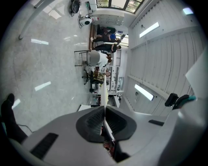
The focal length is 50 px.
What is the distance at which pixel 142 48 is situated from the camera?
1.683m

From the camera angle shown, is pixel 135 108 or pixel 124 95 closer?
pixel 135 108

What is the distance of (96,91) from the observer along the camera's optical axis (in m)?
2.903

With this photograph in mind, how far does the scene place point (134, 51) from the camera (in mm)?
2337

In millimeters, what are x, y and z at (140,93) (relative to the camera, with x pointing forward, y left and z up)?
(1925, -1648, -547)

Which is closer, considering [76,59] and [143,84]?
[76,59]

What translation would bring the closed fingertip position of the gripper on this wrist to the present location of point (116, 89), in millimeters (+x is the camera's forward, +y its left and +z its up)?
(2836, -698, -418)

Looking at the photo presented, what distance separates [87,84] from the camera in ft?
6.971

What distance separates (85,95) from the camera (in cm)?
187.1

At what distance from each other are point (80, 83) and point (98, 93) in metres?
1.527

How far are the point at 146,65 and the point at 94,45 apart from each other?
9.024ft

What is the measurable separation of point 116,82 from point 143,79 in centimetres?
155.9

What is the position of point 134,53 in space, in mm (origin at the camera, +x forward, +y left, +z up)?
(2387, -1730, 1703)

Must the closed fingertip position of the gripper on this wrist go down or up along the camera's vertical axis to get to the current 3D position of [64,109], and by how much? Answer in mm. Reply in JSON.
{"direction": "down", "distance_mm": 487}

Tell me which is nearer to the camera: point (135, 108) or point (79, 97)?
point (79, 97)

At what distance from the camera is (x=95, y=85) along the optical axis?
115.56 inches

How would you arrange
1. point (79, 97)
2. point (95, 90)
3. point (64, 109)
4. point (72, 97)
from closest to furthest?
1. point (64, 109)
2. point (72, 97)
3. point (79, 97)
4. point (95, 90)

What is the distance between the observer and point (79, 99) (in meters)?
1.415

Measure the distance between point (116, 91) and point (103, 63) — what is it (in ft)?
6.782

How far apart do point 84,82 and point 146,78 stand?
2.514m

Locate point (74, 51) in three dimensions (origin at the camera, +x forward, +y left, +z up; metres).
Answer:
(0.979, 0.746, 0.762)

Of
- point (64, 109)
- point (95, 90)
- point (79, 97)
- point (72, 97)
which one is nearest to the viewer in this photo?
point (64, 109)

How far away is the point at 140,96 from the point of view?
195.0 cm

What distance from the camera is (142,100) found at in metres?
1.755

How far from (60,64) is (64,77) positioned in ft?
0.847

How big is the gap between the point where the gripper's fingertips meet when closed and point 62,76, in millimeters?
1008

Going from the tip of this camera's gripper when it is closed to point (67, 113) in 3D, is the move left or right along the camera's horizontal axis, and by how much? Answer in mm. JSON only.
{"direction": "left", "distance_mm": 806}
